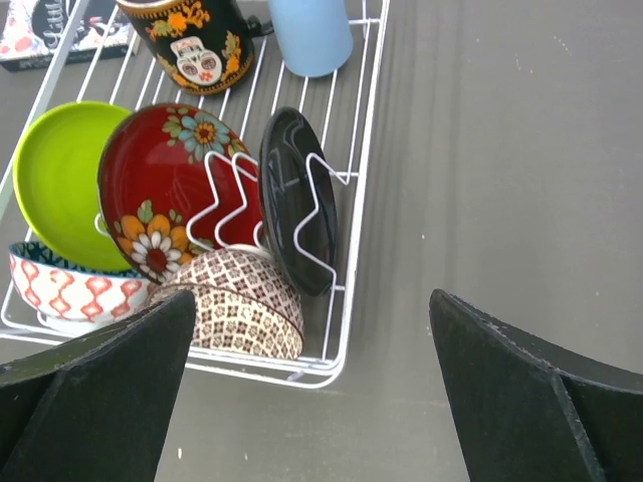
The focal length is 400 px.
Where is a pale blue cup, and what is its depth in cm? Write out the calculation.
Location: (313, 34)
Edge pixels: (277, 42), (349, 26)
Apparent span = √((349 − 277)² + (42 − 26)²) = 74 px
Physical span ≈ 7.5 cm
Distance from the camera = focal length × physical span / apparent span = 400 × 7.5 / 74 = 40.5 cm
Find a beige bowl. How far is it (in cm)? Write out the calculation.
Location: (248, 308)
Edge pixels: (159, 287), (300, 307)
Apparent span = √((300 − 159)² + (307 − 287)²) = 142 px
Physical span ≈ 10.0 cm
Distance from the camera = focal length × physical span / apparent span = 400 × 10.0 / 142 = 28.2 cm
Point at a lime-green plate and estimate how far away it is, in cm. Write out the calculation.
Location: (56, 161)
Edge pixels: (70, 260), (71, 103)
Apparent span = √((71 − 70)² + (260 − 103)²) = 157 px
Physical span ≈ 13.0 cm
Distance from the camera = focal length × physical span / apparent span = 400 × 13.0 / 157 = 33.1 cm
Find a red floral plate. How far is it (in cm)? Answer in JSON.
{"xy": [153, 178], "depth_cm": 31.2}
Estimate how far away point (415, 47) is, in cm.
43.3
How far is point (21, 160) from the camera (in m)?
0.30
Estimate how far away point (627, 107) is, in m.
0.37
